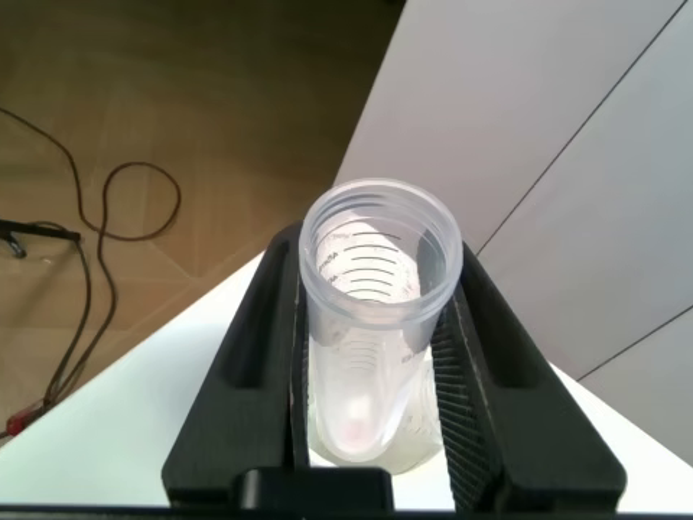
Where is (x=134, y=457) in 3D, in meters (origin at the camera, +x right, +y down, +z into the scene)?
(-0.099, 0.093, 0.213)

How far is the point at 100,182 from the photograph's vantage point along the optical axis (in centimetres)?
131.1

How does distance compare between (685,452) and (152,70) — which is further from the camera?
(152,70)

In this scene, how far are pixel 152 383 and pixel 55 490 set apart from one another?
6.1cm

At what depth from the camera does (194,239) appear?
4.241 feet

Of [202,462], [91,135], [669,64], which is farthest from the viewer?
[91,135]

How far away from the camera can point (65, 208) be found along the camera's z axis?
47.85 inches

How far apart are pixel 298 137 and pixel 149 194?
2.051 feet

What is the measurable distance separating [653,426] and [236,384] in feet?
4.048

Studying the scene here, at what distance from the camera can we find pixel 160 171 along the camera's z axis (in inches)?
55.84

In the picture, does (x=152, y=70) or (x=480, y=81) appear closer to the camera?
(x=480, y=81)

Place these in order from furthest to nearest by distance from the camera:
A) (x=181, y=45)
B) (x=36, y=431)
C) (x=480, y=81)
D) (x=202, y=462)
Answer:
(x=181, y=45) → (x=480, y=81) → (x=36, y=431) → (x=202, y=462)

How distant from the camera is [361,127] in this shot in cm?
101.1

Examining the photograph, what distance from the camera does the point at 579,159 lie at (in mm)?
918

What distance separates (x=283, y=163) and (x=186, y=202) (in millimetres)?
400

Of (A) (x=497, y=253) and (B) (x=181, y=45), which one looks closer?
(A) (x=497, y=253)

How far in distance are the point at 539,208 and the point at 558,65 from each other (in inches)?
11.85

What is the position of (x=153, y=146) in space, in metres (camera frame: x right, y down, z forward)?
(-0.629, -0.370, 1.481)

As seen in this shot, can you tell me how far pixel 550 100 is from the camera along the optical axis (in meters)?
0.868

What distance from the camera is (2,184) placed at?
1.200 meters

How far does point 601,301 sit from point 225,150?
1.197m

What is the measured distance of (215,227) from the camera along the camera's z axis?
1346 mm

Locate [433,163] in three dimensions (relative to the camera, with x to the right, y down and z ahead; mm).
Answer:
(189, -209, 1029)
